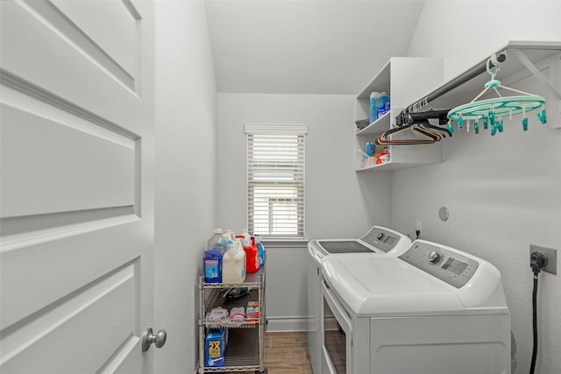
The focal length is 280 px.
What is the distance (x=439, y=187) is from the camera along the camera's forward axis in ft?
6.22

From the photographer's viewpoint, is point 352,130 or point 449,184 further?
point 352,130

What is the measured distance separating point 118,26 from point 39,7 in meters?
0.26

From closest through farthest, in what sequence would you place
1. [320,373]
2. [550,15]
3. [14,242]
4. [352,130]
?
[14,242], [550,15], [320,373], [352,130]

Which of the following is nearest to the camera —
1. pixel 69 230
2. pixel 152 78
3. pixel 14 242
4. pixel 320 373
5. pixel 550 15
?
pixel 14 242

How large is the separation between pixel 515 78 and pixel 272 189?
190 cm

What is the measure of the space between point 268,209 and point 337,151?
2.87ft

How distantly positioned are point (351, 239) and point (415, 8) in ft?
6.39

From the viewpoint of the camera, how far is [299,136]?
2691mm

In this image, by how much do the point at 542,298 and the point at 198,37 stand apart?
2375mm

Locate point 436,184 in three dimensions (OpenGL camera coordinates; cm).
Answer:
(109, 2, -194)

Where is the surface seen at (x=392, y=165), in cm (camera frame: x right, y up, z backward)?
(81, 16, -200)

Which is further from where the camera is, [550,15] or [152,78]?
[550,15]

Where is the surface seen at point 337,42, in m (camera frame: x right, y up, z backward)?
(0.48, 1.23, -2.35)

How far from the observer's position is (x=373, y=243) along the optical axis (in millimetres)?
2256

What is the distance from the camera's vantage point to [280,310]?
2.67 meters

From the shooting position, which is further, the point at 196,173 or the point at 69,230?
the point at 196,173

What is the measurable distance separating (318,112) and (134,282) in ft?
7.58

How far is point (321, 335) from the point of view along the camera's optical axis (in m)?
1.72

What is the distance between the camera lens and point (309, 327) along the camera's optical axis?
2172mm

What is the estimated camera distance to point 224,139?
2.66m

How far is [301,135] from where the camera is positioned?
2680 mm

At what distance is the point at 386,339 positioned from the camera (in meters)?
1.09
